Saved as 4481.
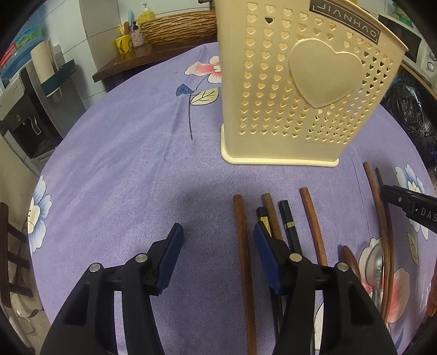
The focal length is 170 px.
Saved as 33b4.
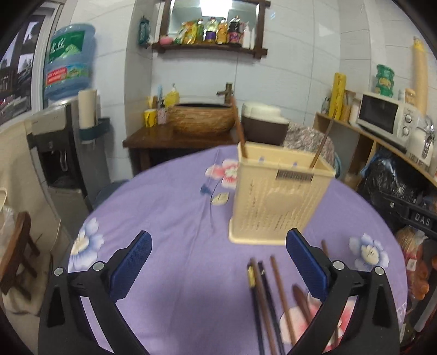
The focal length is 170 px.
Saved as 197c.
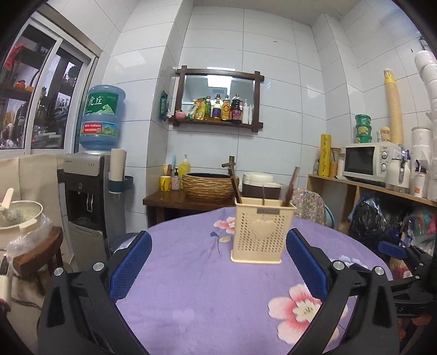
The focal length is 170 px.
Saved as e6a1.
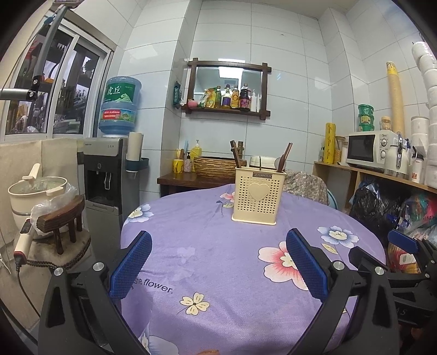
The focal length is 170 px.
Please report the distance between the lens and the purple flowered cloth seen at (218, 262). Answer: 284 millimeters
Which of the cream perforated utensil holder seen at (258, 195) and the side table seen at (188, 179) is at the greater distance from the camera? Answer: The side table
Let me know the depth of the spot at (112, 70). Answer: 887 millimeters
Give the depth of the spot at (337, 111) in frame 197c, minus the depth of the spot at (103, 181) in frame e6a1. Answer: 277 millimeters
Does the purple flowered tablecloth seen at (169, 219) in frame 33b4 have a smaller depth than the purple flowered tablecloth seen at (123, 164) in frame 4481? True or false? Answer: False
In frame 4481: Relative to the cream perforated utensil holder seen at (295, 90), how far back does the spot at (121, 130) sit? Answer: 101 millimeters
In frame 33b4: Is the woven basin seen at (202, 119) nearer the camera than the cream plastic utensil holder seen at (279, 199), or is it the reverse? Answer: The cream plastic utensil holder
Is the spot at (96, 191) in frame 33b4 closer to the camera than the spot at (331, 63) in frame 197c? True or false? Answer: True
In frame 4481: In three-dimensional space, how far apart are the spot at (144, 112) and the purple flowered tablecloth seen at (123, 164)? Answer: 89 millimeters
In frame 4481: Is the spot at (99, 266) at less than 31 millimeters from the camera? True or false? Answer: False
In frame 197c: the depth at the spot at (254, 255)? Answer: 379 millimeters
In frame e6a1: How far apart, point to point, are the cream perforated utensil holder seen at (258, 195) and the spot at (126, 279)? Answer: 413 millimeters
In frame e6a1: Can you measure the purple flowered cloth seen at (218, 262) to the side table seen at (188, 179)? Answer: 835 millimeters
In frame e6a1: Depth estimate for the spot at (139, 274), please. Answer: 220 millimeters
